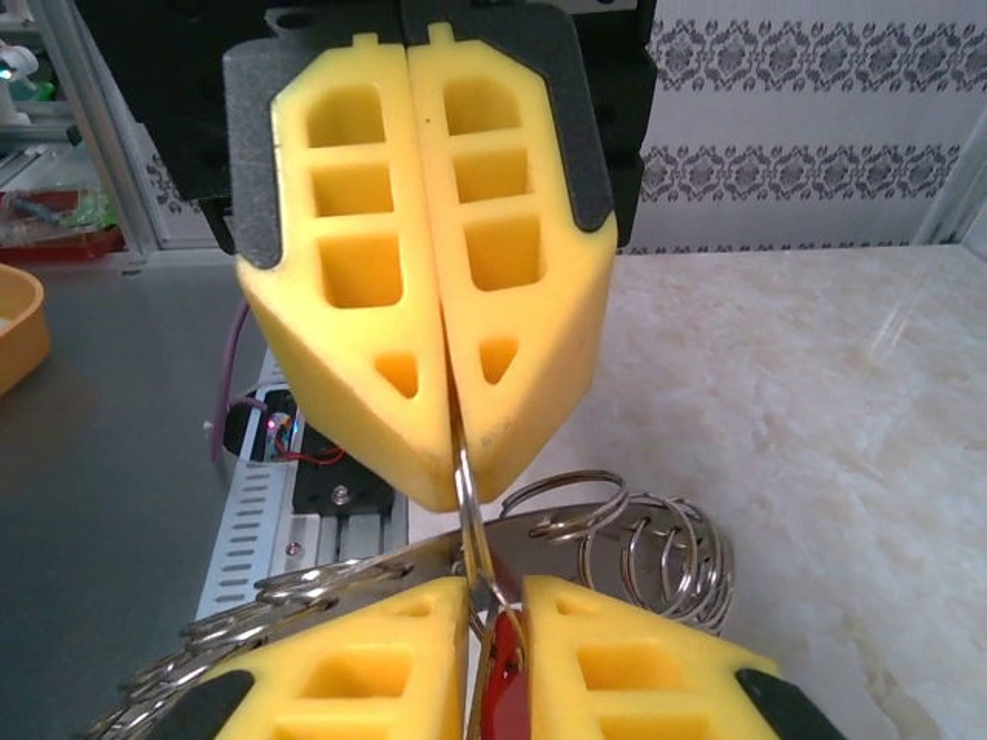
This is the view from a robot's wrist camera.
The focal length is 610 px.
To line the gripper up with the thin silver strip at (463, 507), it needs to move 5 mm to the left.
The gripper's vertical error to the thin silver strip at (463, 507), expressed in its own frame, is 23 mm up.
